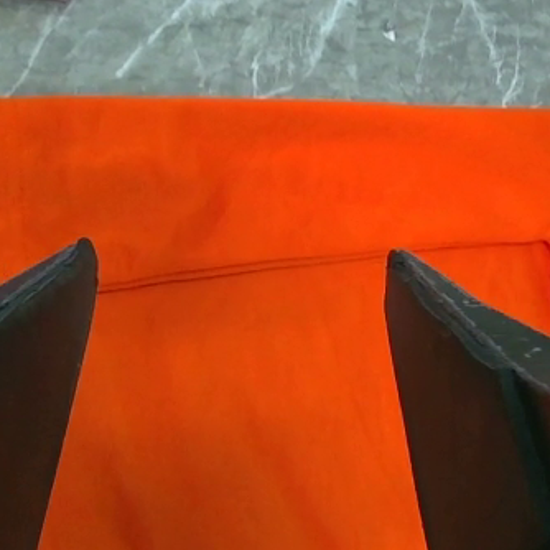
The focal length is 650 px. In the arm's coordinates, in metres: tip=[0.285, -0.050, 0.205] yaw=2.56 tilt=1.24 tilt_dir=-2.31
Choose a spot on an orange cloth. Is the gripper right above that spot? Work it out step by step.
Orange cloth: pixel (236, 443)
Where the gripper would land: (94, 333)
Error right in the image: about 0.077 m
Error up in the image: about -0.051 m
Image right, in the arm's axes = (cos(yaw), sin(yaw)) = (cos(2.56), sin(2.56)) = (-0.836, 0.549)
Image up, in the arm's axes = (-sin(yaw), cos(yaw)) = (-0.549, -0.836)
Move = error right * image right + error up * image up = 0.077 * (-0.836, 0.549) + (-0.051) * (-0.549, -0.836) = (-0.036, 0.085) m
New position = tip + move = (0.285, -0.050) + (-0.036, 0.085) = (0.249, 0.035) m
Distance to move = sqrt((-0.036)^2 + 0.085^2) = 0.092 m
Lined up (within 0.02 m)? 0.092 >= 0.02, so no
